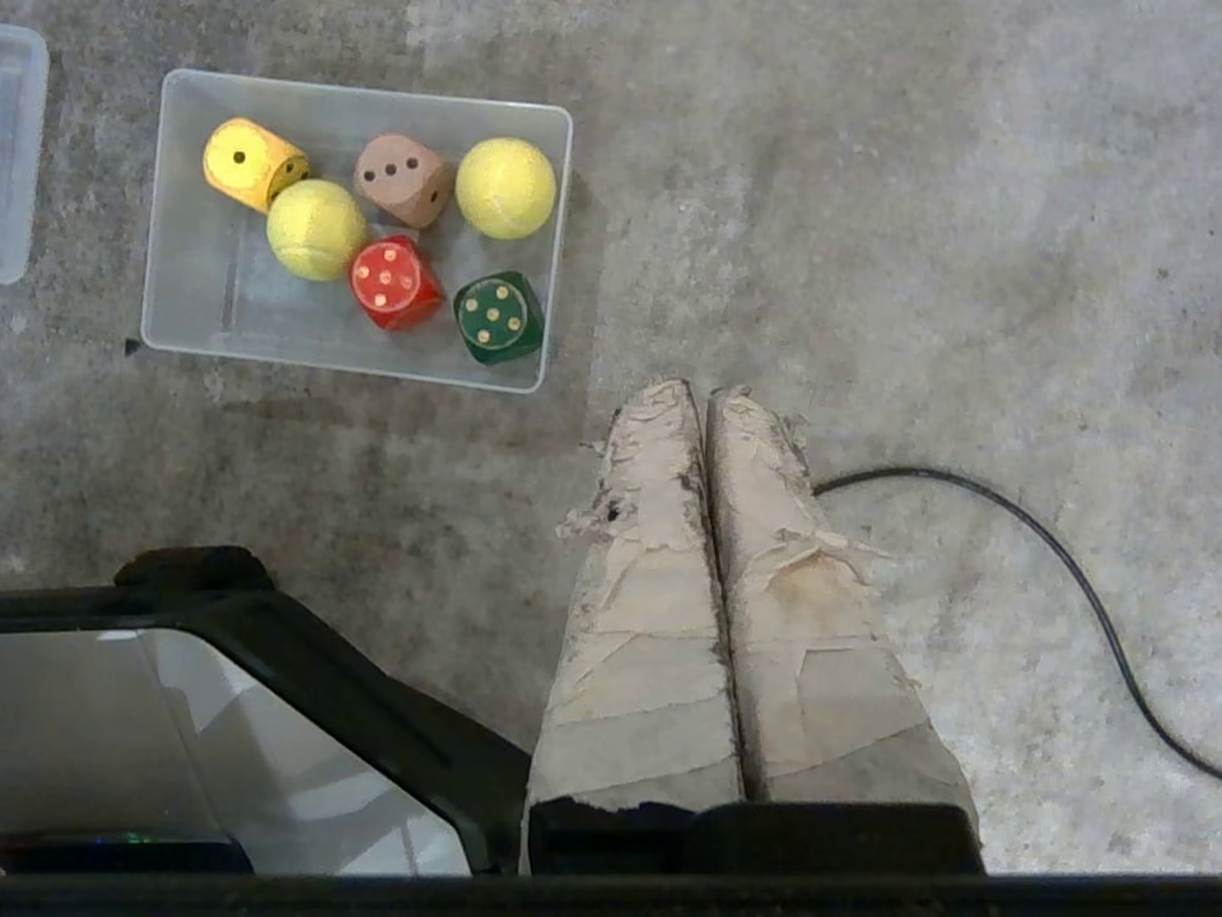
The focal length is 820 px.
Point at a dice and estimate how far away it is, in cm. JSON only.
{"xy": [402, 173], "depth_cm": 53.7}
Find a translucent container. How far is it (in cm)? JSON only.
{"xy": [233, 307], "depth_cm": 60.1}
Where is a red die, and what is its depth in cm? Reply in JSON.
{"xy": [391, 278], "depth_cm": 54.1}
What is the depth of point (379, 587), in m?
0.606
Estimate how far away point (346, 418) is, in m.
0.600
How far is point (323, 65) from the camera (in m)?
0.589
